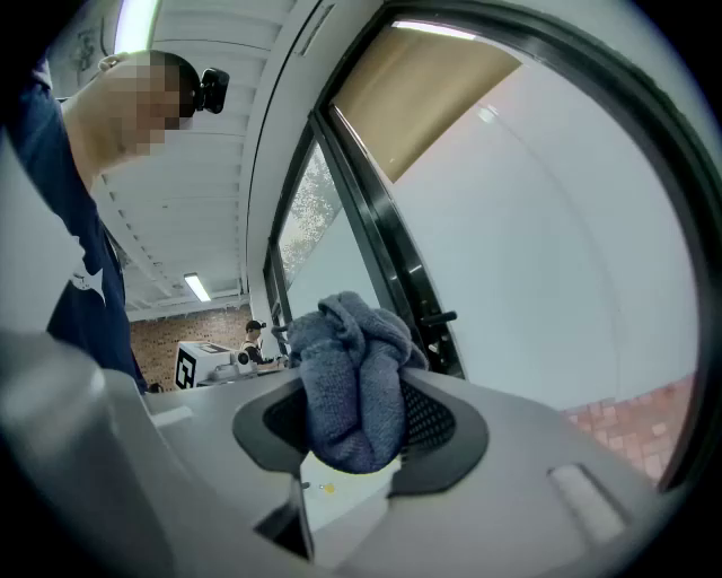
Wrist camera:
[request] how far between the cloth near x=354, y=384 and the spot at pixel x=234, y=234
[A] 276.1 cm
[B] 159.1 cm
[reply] A
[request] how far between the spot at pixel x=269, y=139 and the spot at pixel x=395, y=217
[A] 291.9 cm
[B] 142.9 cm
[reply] B
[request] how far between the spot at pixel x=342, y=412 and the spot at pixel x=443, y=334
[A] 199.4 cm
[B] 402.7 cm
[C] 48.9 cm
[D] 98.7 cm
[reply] C
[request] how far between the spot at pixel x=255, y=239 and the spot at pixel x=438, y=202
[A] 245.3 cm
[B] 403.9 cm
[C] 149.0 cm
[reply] A
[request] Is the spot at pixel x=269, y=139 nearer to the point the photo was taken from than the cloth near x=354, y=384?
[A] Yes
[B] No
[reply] B
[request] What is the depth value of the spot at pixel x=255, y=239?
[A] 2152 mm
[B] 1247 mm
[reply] A
